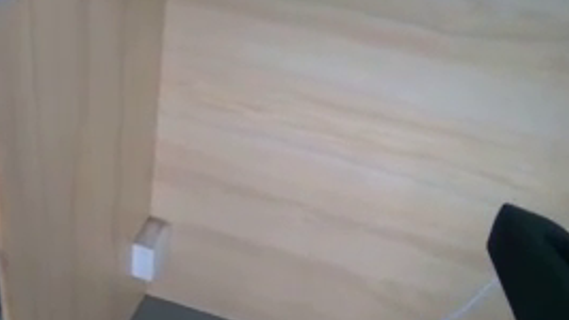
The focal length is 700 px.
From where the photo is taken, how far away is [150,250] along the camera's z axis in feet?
3.997

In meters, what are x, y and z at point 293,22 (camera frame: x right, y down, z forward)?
(0.009, -0.189, 1.033)

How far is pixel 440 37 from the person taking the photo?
1.005 meters

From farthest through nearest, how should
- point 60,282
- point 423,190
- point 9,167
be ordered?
point 423,190 → point 60,282 → point 9,167

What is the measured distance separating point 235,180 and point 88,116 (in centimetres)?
38.0

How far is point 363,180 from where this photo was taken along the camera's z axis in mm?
1143

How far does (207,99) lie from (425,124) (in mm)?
327

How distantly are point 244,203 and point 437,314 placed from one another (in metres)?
0.388

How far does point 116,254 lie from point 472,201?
22.01 inches

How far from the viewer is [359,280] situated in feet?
4.108

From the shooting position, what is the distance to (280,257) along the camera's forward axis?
1263mm

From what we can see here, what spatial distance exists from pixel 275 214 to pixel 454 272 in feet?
1.005

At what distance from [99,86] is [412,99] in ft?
1.458

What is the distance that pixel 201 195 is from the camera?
1226mm

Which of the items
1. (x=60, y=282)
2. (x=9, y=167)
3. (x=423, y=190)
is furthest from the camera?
(x=423, y=190)

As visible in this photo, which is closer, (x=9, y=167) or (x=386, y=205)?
(x=9, y=167)

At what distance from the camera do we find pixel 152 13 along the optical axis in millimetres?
1000

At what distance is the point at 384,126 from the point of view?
1088mm

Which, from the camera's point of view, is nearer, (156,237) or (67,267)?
(67,267)

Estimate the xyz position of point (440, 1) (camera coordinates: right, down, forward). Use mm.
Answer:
(194, -199, 980)

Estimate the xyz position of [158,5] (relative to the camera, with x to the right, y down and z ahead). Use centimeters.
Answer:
(-17.8, -21.6, 101.3)

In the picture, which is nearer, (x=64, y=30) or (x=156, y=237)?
(x=64, y=30)

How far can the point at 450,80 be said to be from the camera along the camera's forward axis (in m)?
1.032
